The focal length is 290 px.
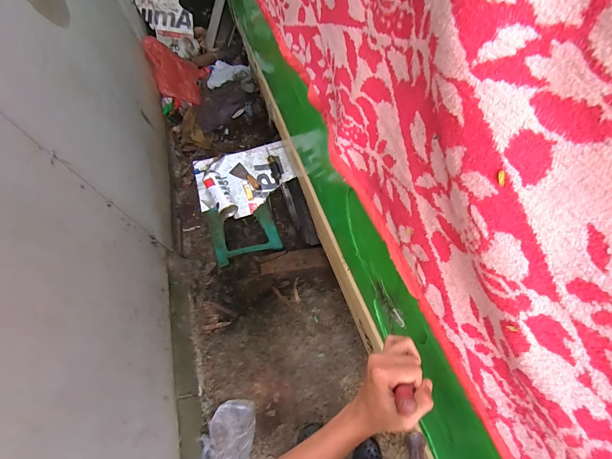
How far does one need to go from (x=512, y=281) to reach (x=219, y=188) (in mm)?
894

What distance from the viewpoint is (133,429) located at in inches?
29.00

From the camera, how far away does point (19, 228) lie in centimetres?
54.7

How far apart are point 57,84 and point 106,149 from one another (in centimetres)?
21.1

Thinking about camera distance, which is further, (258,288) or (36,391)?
(258,288)

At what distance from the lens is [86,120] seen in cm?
93.5

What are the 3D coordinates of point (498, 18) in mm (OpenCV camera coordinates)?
(125, -136, 192)

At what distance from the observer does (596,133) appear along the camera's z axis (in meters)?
0.181

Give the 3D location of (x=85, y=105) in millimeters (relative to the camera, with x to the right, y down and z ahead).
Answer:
(-729, -406, 946)

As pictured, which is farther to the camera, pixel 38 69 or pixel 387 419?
pixel 38 69

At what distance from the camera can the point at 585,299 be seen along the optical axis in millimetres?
210

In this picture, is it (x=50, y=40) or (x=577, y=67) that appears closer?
(x=577, y=67)

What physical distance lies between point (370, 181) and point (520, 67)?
24.6 cm

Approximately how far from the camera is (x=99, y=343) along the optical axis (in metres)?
0.684

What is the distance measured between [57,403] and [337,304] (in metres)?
1.003

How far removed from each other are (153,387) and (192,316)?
1.540 ft

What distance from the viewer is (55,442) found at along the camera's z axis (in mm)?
580

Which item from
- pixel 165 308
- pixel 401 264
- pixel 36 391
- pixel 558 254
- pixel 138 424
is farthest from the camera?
pixel 165 308

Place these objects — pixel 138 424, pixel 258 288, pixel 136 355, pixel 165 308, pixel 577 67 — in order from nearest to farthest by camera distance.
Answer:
pixel 577 67 → pixel 138 424 → pixel 136 355 → pixel 165 308 → pixel 258 288

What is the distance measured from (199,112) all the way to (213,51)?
1.270ft

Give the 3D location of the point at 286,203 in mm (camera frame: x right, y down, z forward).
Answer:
(-105, -134, 1535)

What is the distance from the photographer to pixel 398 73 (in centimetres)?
32.0

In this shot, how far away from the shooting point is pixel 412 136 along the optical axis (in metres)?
0.321
